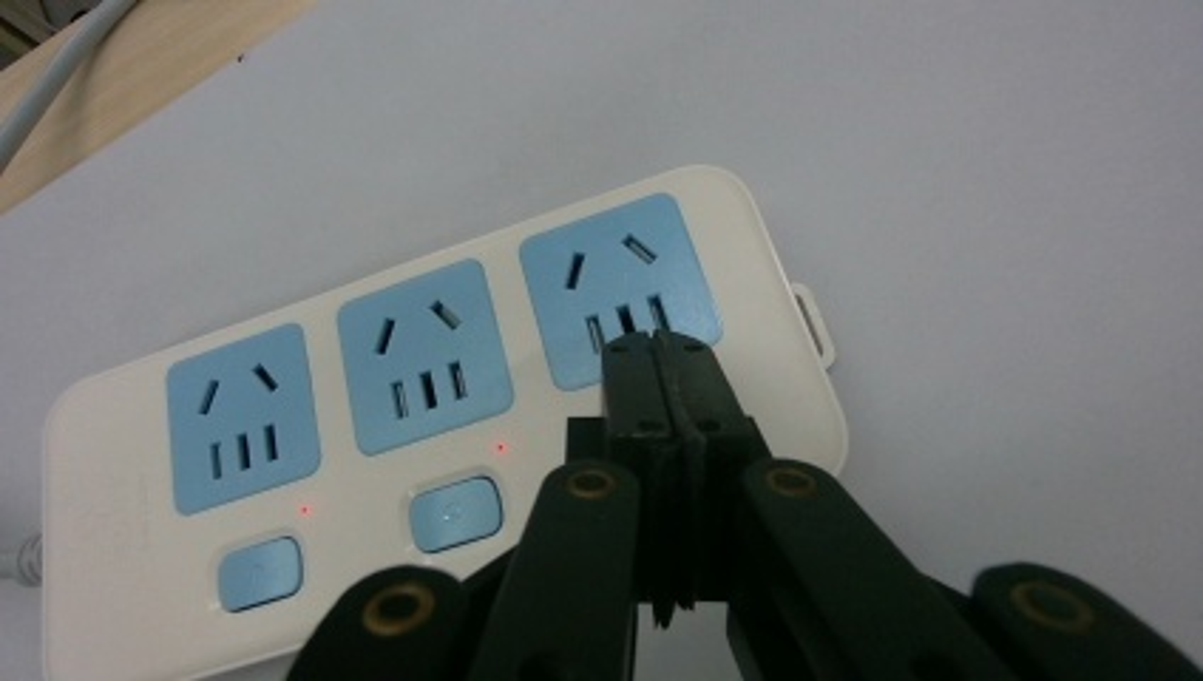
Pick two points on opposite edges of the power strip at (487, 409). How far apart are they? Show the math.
Physical size ≈ 16.3 cm
Edges: (46, 556), (794, 307)
Size in the image = √((794 − 46)² + (556 − 307)²) = 788 px
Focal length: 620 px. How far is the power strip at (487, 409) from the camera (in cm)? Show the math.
Depth = focal length × physical size ÷ size in the image = 620 × 16.3 ÷ 788 = 12.8 cm
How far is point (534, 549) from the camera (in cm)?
6.0
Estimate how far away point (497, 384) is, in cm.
12.2
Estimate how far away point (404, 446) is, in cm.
12.2
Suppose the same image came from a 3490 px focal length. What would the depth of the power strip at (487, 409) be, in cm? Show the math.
Depth = focal length × physical size ÷ size in the image = 3490 × 16.3 ÷ 788 = 72.2 cm
